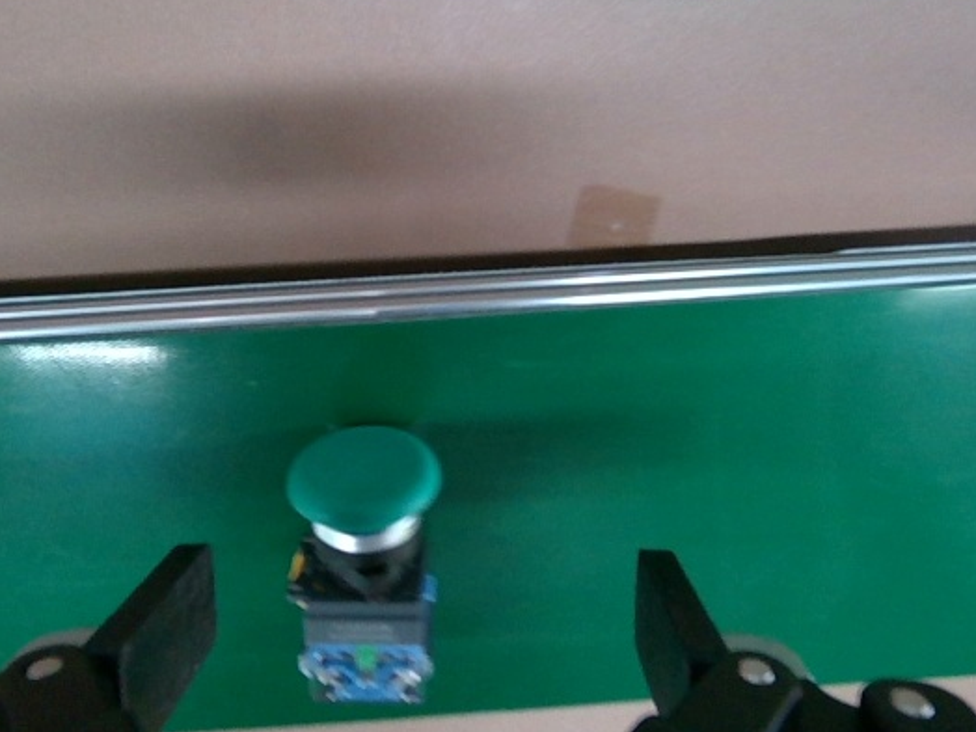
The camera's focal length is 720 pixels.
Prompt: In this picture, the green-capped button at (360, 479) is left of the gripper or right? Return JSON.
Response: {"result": "left"}

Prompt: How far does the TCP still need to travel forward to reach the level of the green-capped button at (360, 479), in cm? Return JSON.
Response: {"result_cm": 3.4}

